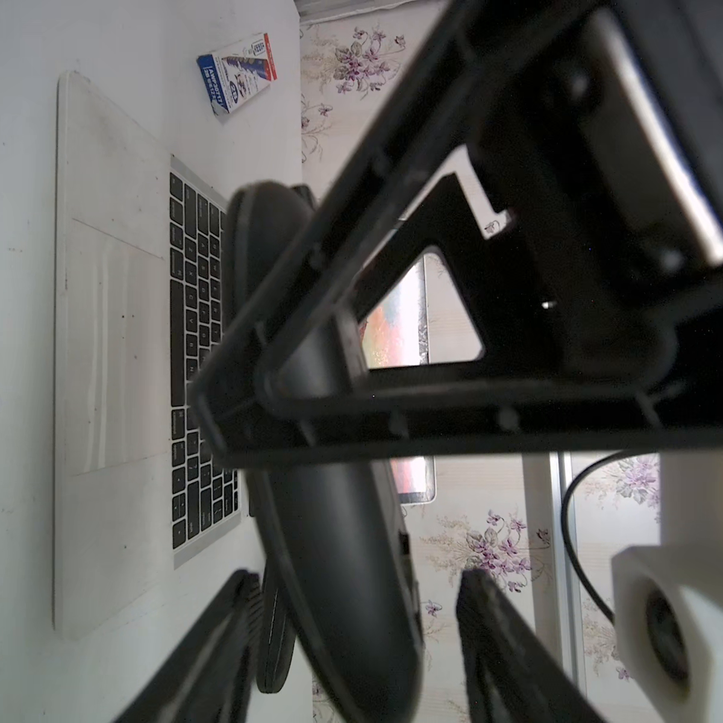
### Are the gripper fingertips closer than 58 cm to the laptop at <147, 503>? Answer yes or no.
yes

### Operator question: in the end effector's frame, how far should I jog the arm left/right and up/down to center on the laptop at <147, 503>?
left 14.8 cm, down 12.5 cm

